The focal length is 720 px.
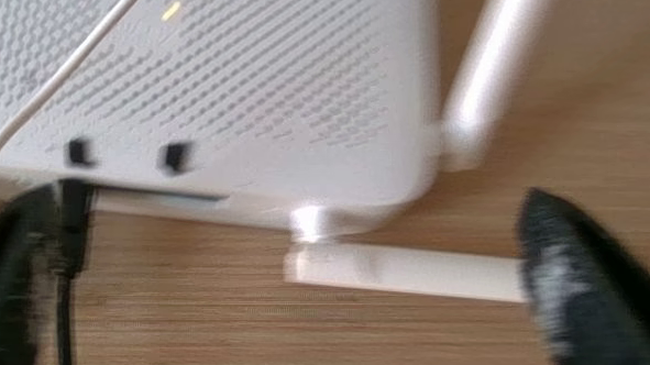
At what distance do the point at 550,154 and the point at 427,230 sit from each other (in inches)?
2.51

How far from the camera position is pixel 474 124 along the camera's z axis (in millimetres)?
275

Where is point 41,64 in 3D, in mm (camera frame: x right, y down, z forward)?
(-101, -42, 248)

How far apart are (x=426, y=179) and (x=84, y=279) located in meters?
0.132

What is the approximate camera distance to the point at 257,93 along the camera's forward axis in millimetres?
261

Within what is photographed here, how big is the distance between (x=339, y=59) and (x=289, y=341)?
0.106 m

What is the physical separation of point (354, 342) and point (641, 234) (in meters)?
0.125

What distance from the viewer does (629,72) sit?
335 millimetres

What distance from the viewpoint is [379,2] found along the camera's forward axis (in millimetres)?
287

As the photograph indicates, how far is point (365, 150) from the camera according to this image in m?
0.264

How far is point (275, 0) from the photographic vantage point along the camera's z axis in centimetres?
27.8

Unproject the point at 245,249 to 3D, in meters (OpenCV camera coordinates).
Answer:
(-0.031, 0.026, 0.275)

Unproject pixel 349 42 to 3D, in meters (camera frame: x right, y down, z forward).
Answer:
(0.008, -0.052, 0.277)

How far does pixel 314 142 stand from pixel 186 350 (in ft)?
0.292

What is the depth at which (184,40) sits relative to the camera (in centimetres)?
26.3

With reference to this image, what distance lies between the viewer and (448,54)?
0.317 m

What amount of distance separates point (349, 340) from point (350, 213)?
0.159ft

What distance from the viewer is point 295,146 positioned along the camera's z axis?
0.258 m
